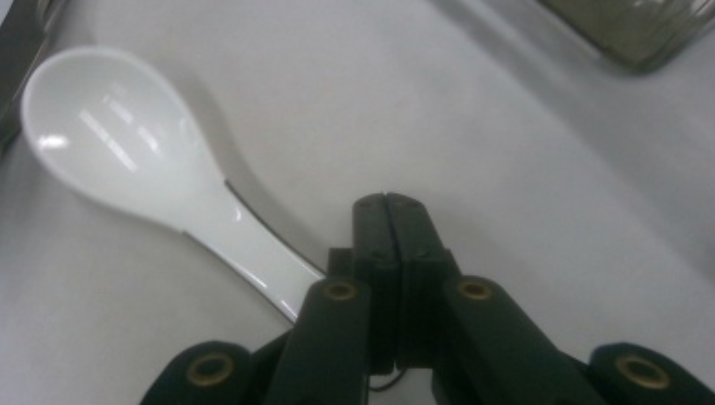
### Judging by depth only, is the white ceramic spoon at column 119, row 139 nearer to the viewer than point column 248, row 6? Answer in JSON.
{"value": true}

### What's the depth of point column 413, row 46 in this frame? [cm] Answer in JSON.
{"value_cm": 13.2}

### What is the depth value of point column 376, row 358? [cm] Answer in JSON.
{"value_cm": 7.7}

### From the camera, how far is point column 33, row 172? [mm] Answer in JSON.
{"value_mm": 135}

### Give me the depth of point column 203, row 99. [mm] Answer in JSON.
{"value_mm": 136}

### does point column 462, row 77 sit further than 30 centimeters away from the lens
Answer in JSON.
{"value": false}

